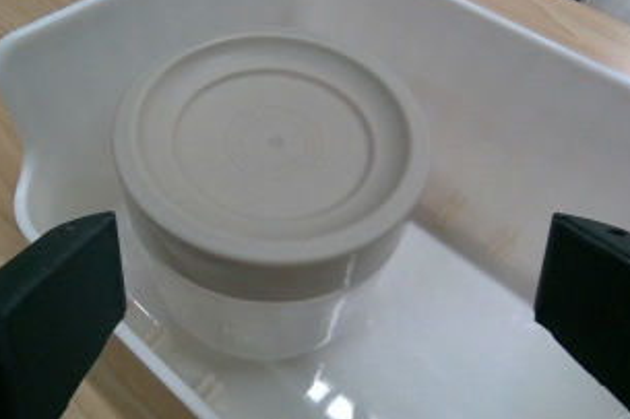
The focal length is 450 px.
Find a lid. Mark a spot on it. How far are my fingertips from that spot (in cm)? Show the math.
Where the fingertips would meet: at (324, 230), depth ≈ 11.2 cm
Lid: at (271, 139), depth ≈ 11.7 cm
Ahead = object depth - fingertip depth = 11.7 - 11.2 = 0.5 cm
Right of the fingertips ≈ -1.3 cm
Down from the fingertips ≈ -2.3 cm
Distance = √(ahead² + right² + down²) = √(0.5² + (-1.3)² + (-2.3)²) = 2.7 cm
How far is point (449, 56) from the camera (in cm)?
16.2
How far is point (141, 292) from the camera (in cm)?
17.6
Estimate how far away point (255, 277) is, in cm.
9.5
